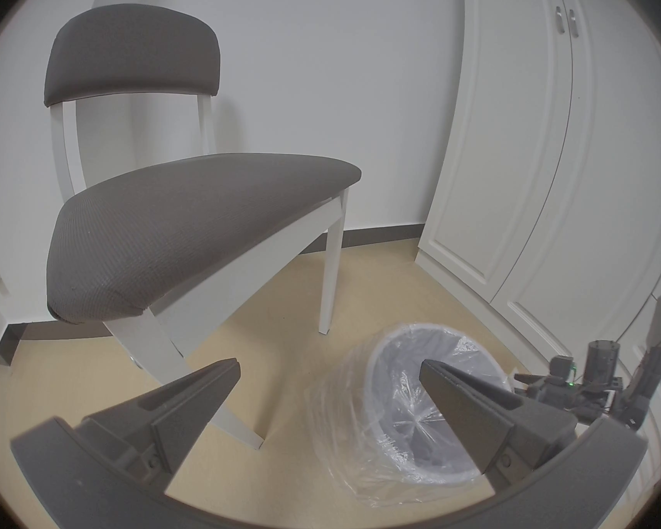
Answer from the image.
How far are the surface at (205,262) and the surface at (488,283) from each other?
Approximately 782 mm.

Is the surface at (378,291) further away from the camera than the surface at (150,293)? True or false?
True.

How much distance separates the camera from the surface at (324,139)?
Approximately 640 mm.

